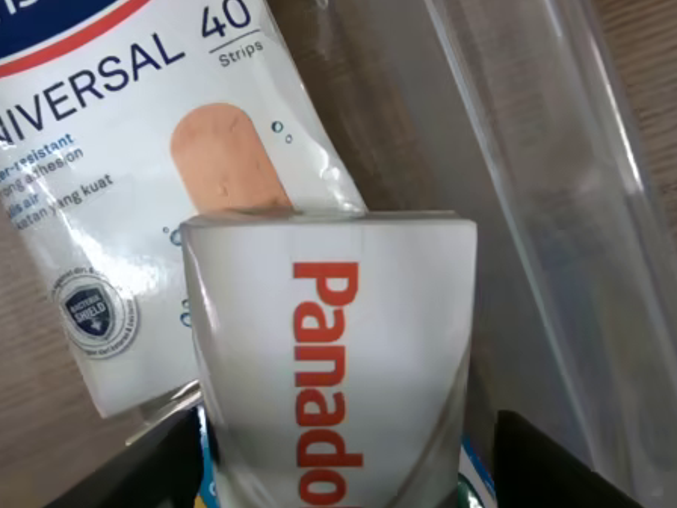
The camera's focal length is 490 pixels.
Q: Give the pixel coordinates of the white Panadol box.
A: (327,381)
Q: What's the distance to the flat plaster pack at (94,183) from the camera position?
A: 0.105 meters
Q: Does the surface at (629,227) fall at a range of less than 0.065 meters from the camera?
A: no
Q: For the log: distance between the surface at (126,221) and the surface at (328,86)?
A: 0.077 meters
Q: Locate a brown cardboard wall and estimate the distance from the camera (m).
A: not in view
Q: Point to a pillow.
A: not found
